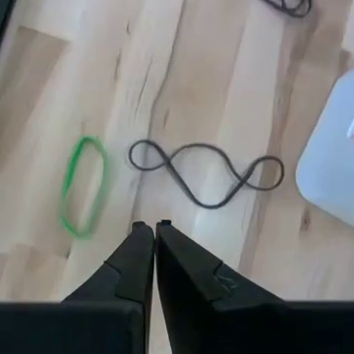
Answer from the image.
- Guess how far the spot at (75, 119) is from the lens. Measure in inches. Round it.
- 9 inches
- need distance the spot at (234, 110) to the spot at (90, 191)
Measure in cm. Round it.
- 14 centimetres
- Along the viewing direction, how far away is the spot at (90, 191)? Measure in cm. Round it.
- 24 centimetres
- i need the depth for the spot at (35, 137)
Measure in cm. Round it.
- 23 centimetres
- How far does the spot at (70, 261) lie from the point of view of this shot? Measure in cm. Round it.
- 23 centimetres
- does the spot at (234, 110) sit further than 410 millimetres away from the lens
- no
